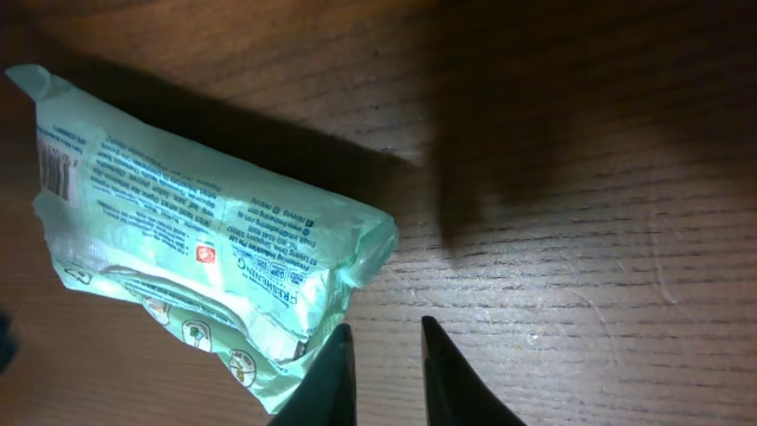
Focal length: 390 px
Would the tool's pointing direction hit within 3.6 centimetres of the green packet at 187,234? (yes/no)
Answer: No
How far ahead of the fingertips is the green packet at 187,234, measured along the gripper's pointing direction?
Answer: 1.7 centimetres
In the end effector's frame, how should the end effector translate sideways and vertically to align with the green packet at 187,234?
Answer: Left by 4.9 centimetres and up by 2.4 centimetres
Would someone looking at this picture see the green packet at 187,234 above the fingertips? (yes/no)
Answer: Yes
